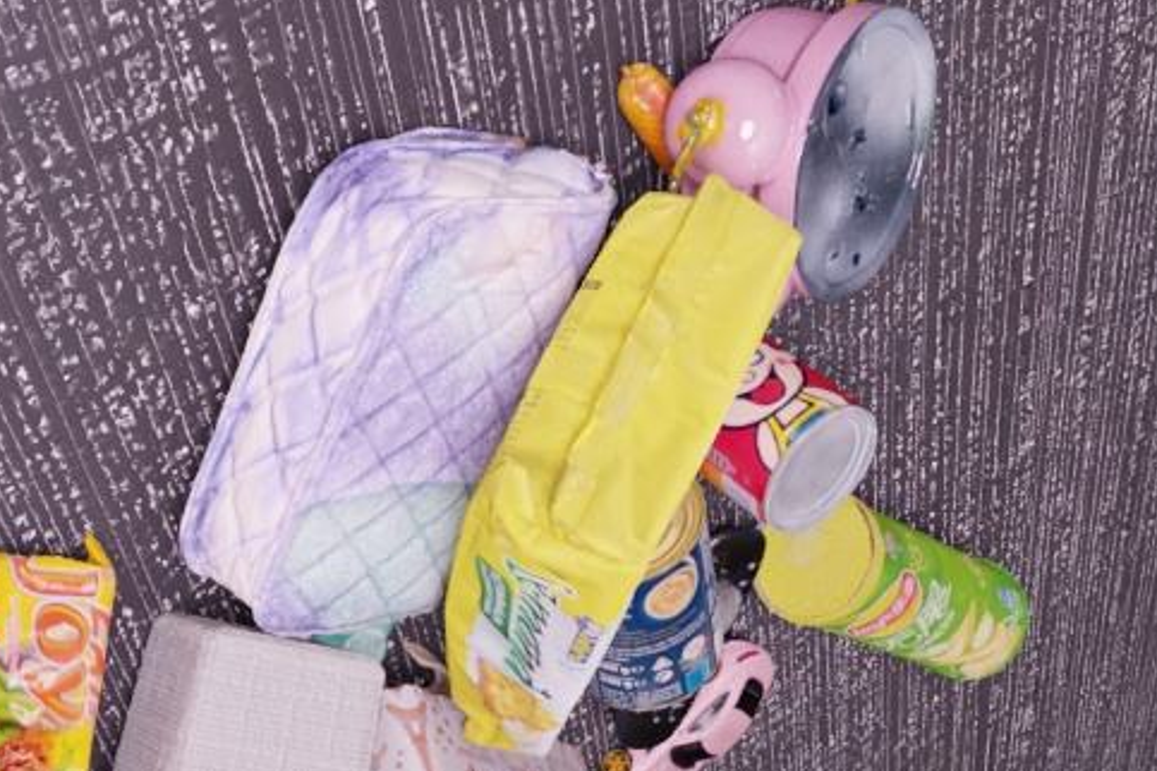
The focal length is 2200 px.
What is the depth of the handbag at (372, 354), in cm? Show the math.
Opposite edges: (491, 136), (266, 632)
Real size parallel to the image plane ≈ 20.8 cm
Size in the image = √((491 − 266)² + (632 − 136)²) = 545 px
Depth = focal length × real size ÷ size in the image = 2200 × 20.8 ÷ 545 = 84.0 cm
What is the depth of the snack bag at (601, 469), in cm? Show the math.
Opposite edges: (729, 186), (465, 737)
Real size parallel to the image plane ≈ 23.7 cm
Size in the image = √((729 − 465)² + (737 − 186)²) = 611 px
Depth = focal length × real size ÷ size in the image = 2200 × 23.7 ÷ 611 = 85.3 cm
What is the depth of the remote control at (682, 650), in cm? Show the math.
Opposite edges: (725, 527), (621, 749)
Real size parallel to the image plane ≈ 12.6 cm
Size in the image = √((725 − 621)² + (749 − 527)²) = 245 px
Depth = focal length × real size ÷ size in the image = 2200 × 12.6 ÷ 245 = 113.1 cm
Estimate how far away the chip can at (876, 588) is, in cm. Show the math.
Opposite edges: (763, 538), (1029, 629)
Real size parallel to the image plane ≈ 15.3 cm
Size in the image = √((1029 − 763)² + (629 − 538)²) = 281 px
Depth = focal length × real size ÷ size in the image = 2200 × 15.3 ÷ 281 = 119.8 cm
